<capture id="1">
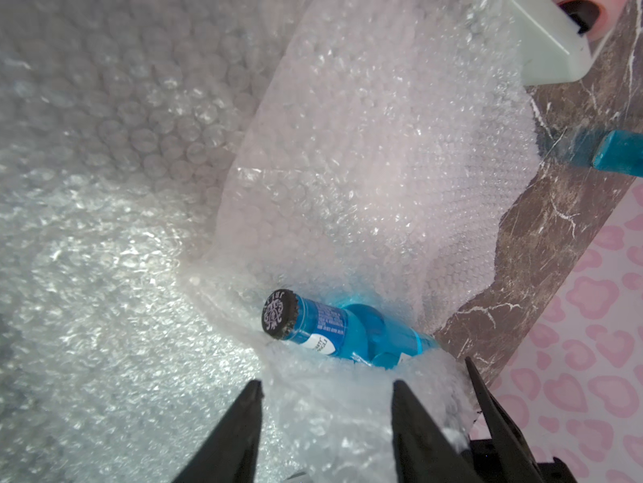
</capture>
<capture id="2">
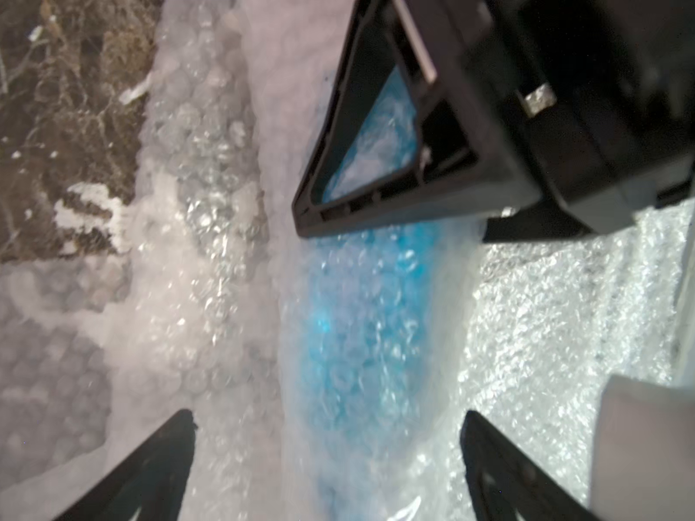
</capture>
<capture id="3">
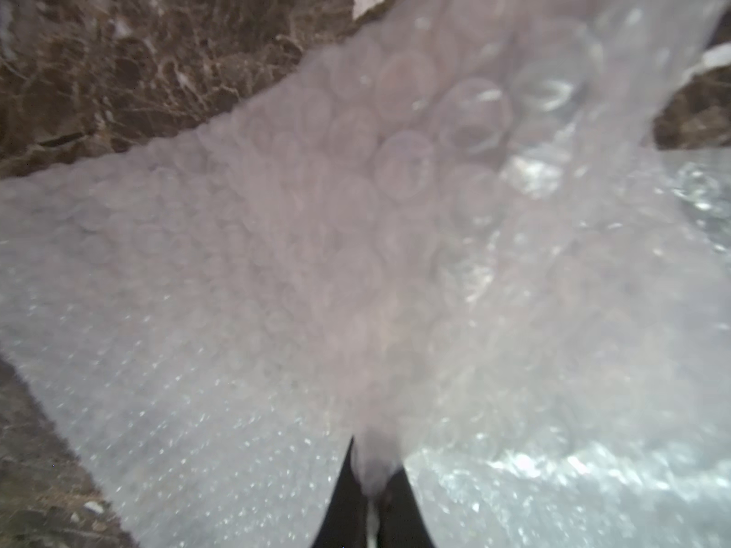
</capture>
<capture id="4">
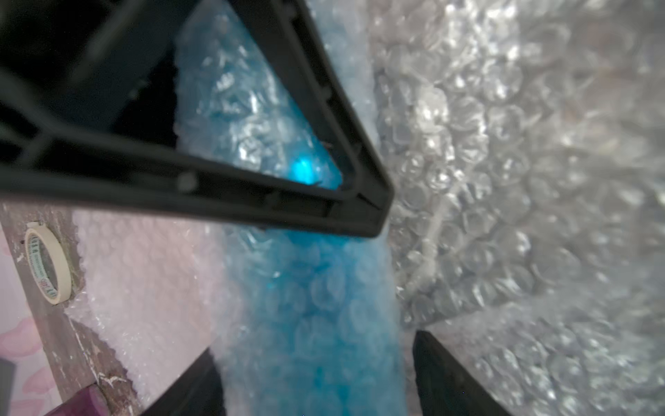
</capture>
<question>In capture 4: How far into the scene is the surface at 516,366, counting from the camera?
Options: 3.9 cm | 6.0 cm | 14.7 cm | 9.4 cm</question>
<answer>9.4 cm</answer>
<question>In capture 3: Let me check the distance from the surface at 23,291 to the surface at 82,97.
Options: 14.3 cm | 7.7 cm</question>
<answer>7.7 cm</answer>
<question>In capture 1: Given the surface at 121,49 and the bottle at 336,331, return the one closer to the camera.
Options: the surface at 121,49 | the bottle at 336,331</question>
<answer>the surface at 121,49</answer>
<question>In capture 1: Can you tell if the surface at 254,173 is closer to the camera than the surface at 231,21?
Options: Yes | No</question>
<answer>No</answer>
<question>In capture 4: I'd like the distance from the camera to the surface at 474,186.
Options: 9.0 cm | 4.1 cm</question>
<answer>9.0 cm</answer>
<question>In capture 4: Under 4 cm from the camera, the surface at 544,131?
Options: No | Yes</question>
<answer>No</answer>
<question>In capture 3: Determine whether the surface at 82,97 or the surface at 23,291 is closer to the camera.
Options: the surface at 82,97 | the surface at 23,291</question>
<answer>the surface at 82,97</answer>
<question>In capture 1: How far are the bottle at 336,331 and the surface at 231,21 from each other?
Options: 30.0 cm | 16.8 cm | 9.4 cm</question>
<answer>16.8 cm</answer>
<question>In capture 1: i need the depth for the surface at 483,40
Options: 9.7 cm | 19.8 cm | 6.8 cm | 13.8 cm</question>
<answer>19.8 cm</answer>
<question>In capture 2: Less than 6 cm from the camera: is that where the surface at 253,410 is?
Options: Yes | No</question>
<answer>No</answer>
